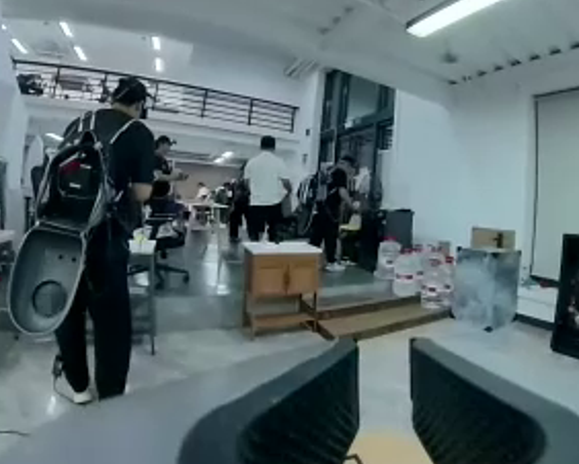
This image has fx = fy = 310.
depth from camera for the surface at x=541, y=128
Answer in a sentence.
=> From the lens, the surface at x=541, y=128 is about 2.55 metres away.
Determine whether the surface at x=518, y=261 or the surface at x=169, y=97 is closer to the camera. Answer in a sentence.
=> In this photo, of the surface at x=518, y=261 and the surface at x=169, y=97, the one closer to the camera is the surface at x=518, y=261.
Is the surface at x=536, y=319 less than 4.8 metres away from where the picture was taken?
=> yes
From this vantage point, how far off is the surface at x=196, y=1? Answer in a sentence.
=> From the viewpoint of this photo, the surface at x=196, y=1 is 2.37 metres away.
Compared with the surface at x=407, y=350, is the surface at x=409, y=286 farther from the camera?
=> yes
How far are the surface at x=407, y=350 and the surface at x=196, y=1 from each other? Answer in a sentence.
=> From the surface at x=407, y=350 to the surface at x=196, y=1 it is 3.52 metres.
